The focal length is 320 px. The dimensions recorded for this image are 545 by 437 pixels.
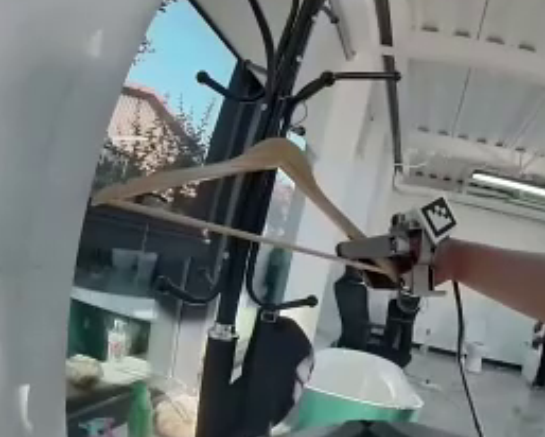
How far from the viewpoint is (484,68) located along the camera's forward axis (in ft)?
6.057

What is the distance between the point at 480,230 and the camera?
11.584 feet

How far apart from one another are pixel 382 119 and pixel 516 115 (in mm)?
1269

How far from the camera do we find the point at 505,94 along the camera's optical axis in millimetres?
2133

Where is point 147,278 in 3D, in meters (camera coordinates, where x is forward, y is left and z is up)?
(1.293, 0.507, -0.229)

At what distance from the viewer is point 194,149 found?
1263 mm

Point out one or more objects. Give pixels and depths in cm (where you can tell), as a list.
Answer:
- teal basin (355,389): 162.7 cm
- hanger (217,175)

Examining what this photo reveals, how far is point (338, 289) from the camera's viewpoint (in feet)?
8.177

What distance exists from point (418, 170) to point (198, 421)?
4.145m

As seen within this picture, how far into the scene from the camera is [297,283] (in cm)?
202.8

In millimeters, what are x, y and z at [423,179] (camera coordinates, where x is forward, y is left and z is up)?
(3990, -1980, 580)

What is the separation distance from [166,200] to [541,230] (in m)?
4.230

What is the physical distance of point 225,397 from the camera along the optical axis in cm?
48.5

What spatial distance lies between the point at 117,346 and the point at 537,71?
285.4 cm

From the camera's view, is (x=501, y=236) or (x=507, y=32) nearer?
(x=507, y=32)

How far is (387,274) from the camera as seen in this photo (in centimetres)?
47.3

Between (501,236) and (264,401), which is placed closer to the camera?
(264,401)

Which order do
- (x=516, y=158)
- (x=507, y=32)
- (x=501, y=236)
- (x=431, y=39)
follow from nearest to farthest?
(x=507, y=32) → (x=431, y=39) → (x=516, y=158) → (x=501, y=236)
